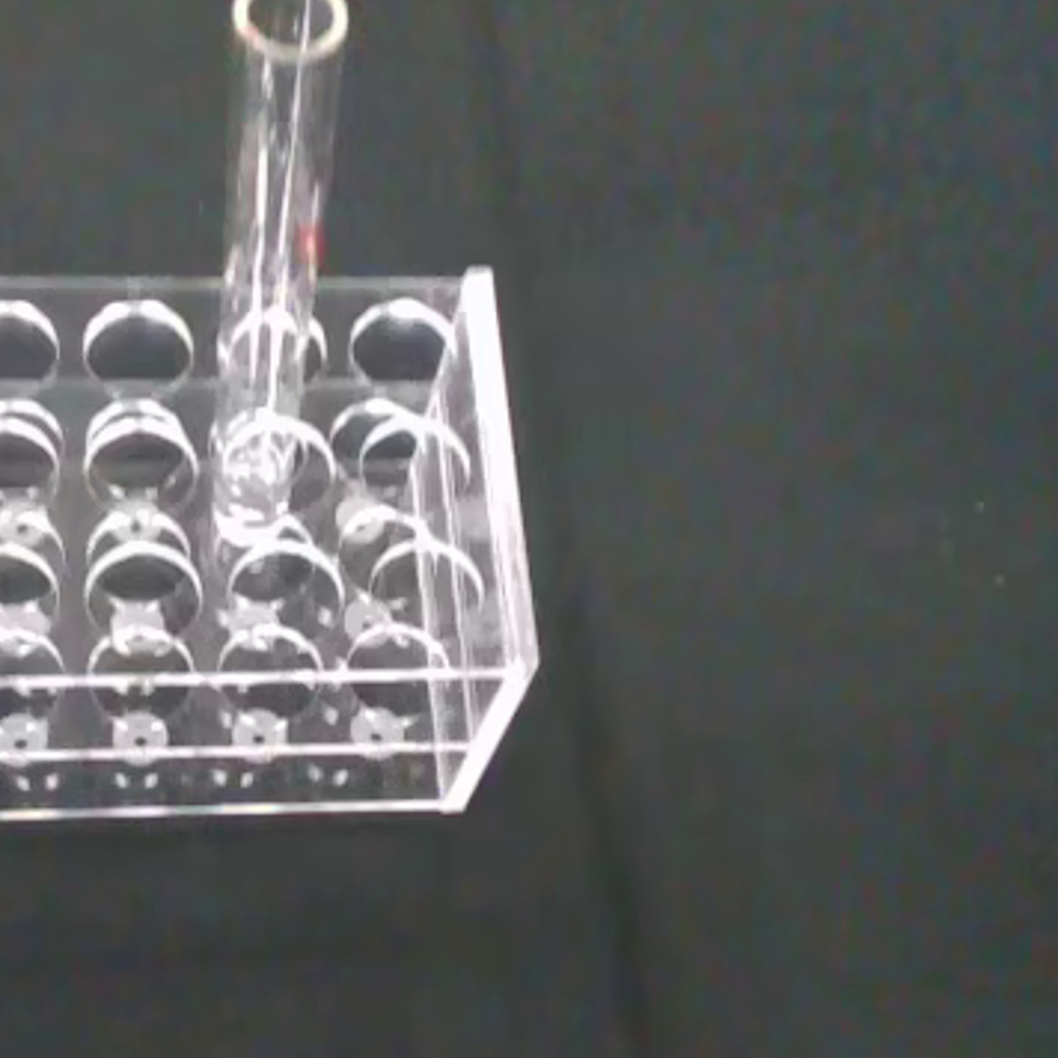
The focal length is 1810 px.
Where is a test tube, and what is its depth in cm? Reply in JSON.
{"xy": [286, 13], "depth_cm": 26.1}
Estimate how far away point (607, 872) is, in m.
0.364
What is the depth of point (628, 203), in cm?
43.6
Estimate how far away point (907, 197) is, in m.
0.443
